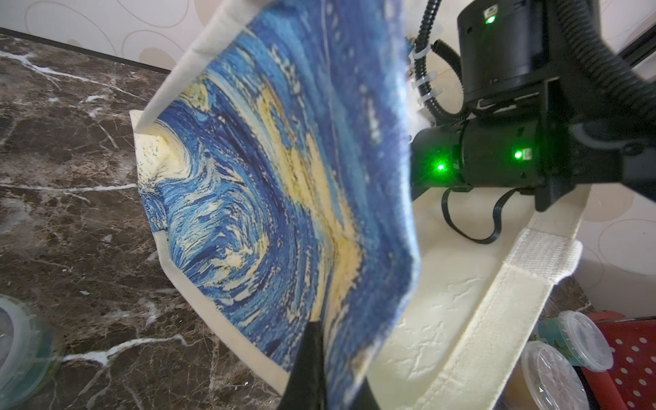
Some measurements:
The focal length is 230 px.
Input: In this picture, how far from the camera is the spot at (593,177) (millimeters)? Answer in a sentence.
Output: The estimated depth of the spot at (593,177) from the camera is 127 mm.
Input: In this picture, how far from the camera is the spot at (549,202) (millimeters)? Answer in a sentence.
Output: The estimated depth of the spot at (549,202) from the camera is 149 mm.
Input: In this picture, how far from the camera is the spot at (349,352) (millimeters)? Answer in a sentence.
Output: The estimated depth of the spot at (349,352) from the camera is 73 mm.
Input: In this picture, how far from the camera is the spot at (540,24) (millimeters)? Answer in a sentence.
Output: The estimated depth of the spot at (540,24) from the camera is 138 mm.
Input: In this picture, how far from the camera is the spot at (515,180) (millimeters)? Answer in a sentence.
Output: The estimated depth of the spot at (515,180) from the camera is 160 mm.
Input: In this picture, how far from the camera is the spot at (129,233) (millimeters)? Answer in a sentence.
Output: The estimated depth of the spot at (129,233) from the camera is 245 mm.
